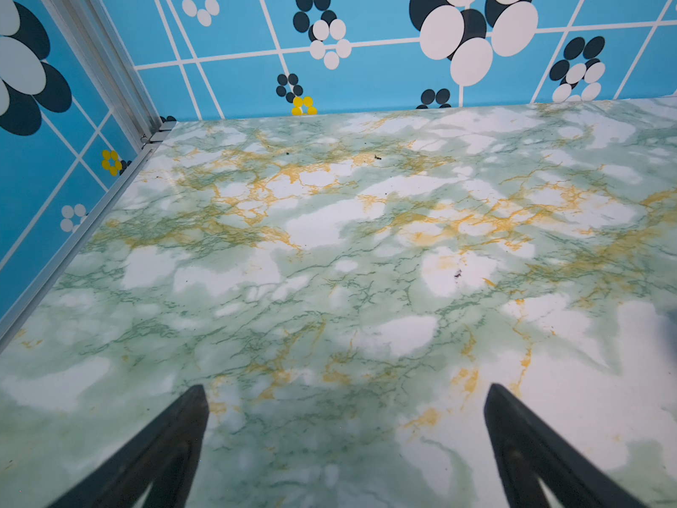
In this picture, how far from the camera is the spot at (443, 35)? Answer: 34.8 centimetres.
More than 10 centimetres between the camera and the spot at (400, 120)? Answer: Yes.
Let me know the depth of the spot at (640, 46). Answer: 35.2 centimetres.
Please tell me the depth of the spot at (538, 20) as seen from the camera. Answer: 33.5 centimetres.
